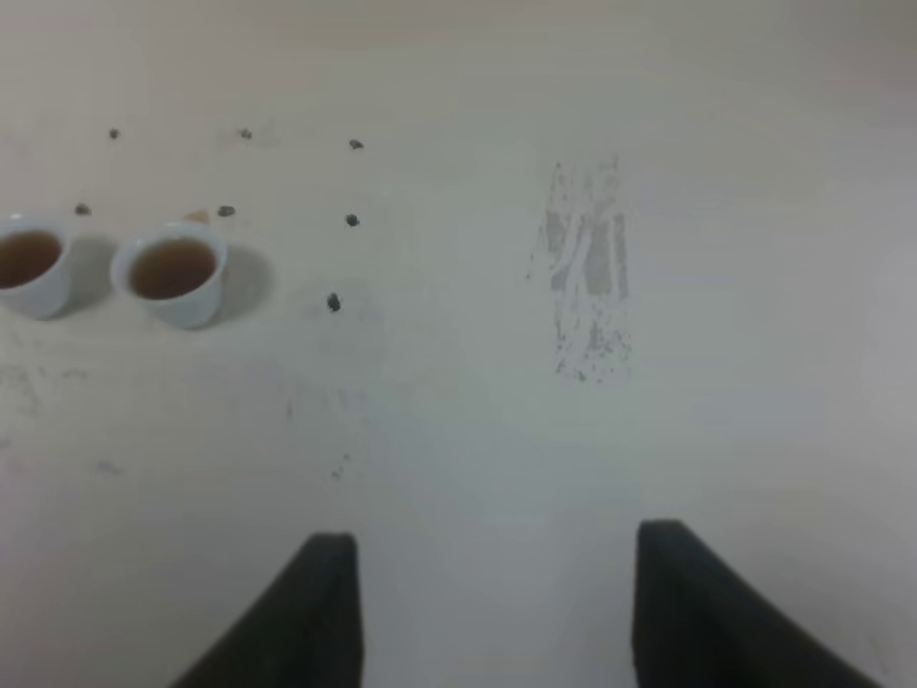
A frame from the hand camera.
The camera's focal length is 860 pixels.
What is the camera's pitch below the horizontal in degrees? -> 51°
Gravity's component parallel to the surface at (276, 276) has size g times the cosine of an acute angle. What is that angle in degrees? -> 90°
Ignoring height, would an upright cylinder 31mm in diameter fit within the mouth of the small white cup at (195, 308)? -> Yes
